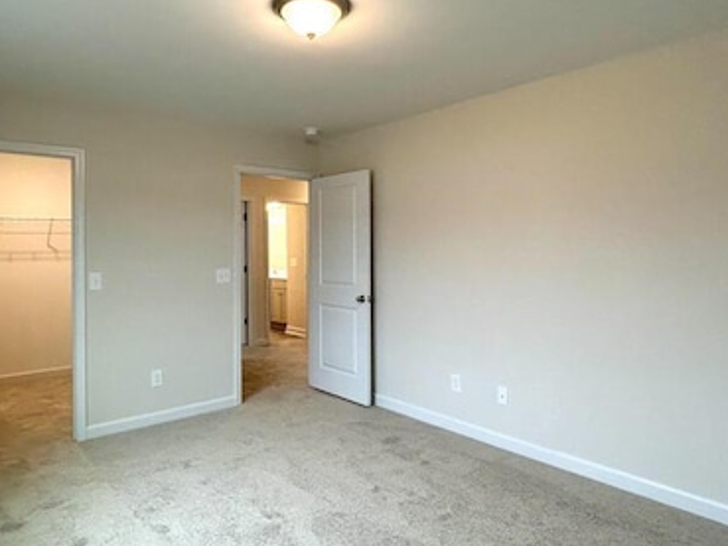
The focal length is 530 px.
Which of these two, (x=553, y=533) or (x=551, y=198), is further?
(x=551, y=198)

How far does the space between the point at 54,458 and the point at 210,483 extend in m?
1.16

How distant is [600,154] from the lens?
3.10 metres

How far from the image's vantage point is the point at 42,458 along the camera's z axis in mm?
3393

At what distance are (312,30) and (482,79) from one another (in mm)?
1461

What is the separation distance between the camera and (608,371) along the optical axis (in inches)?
123

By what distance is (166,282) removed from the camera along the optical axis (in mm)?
4165

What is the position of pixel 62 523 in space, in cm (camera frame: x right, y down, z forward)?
(-147, 120, 259)

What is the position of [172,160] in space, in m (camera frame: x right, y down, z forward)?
(-1.52, -0.90, 4.13)

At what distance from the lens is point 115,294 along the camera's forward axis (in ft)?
12.8

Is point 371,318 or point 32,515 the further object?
point 371,318

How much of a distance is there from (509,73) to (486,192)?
818 millimetres

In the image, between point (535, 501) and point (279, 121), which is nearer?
point (535, 501)

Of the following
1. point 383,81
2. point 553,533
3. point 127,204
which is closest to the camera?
point 553,533

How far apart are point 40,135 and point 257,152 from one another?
5.51ft

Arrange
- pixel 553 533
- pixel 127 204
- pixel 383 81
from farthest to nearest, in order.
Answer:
pixel 127 204, pixel 383 81, pixel 553 533

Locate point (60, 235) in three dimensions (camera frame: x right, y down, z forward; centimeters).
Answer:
(-329, -42, 562)

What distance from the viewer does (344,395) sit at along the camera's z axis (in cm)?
481

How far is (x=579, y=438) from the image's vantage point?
10.8 feet

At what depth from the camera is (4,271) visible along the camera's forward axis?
17.4 ft

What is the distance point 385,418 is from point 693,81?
3019 millimetres

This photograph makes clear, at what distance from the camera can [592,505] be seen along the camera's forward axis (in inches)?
113

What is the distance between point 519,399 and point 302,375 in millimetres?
2757
